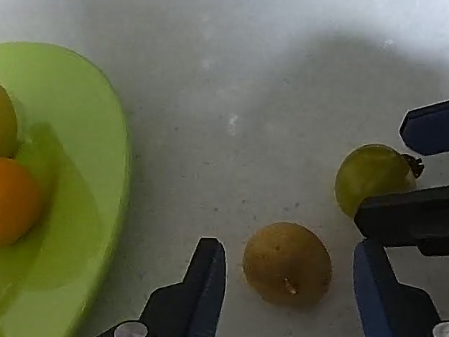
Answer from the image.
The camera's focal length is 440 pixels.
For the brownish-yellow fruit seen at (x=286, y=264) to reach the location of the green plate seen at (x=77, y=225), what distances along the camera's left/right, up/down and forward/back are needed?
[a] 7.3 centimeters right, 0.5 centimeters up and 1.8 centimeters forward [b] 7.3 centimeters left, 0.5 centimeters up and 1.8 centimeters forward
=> [b]
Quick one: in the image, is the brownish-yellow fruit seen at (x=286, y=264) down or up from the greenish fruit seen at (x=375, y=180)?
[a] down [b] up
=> [a]
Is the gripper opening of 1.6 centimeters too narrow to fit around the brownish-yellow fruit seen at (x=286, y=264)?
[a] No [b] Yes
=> [b]
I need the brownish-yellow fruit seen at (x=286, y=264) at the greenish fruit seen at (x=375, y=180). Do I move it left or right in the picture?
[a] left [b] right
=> [b]
